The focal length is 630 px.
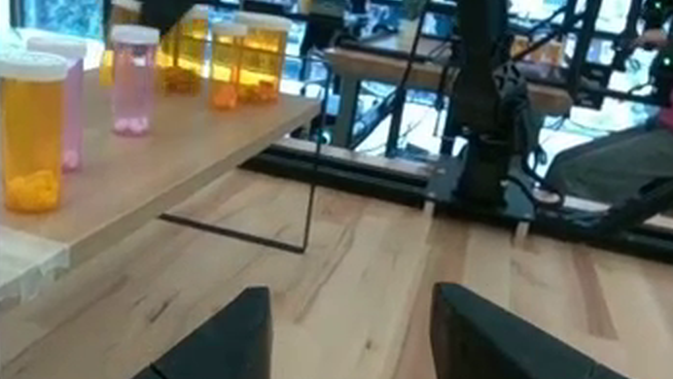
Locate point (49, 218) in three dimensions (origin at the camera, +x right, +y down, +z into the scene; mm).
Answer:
(-114, 12, 241)

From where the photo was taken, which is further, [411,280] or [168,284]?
[411,280]

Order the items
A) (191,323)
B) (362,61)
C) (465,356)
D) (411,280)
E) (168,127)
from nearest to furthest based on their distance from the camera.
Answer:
(465,356), (168,127), (191,323), (411,280), (362,61)

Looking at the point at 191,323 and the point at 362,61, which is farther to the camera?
the point at 362,61

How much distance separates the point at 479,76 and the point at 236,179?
0.992ft

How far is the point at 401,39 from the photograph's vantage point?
2410 millimetres

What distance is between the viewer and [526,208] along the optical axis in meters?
0.741

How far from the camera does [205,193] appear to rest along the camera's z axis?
0.699 metres

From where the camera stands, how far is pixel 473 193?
749 millimetres

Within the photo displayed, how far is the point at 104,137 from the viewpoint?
349 mm

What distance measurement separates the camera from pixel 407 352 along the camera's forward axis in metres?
0.462

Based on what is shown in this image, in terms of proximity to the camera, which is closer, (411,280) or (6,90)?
(6,90)

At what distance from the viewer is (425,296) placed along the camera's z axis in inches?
21.72

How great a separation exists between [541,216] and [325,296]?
0.332 metres

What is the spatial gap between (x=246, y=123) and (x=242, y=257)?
17.2 centimetres

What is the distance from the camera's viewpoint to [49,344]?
397 millimetres

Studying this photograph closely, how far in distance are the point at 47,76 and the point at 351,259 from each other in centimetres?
40.1

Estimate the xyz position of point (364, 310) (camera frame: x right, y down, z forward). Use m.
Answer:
(0.022, 0.098, 0.512)

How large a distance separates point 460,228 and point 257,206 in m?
0.228

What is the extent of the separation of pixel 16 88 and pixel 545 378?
22.0 cm

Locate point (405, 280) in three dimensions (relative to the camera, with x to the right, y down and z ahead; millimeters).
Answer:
(61, 83, 574)

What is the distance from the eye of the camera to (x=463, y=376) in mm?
91

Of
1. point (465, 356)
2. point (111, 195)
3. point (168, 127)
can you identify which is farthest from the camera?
point (168, 127)
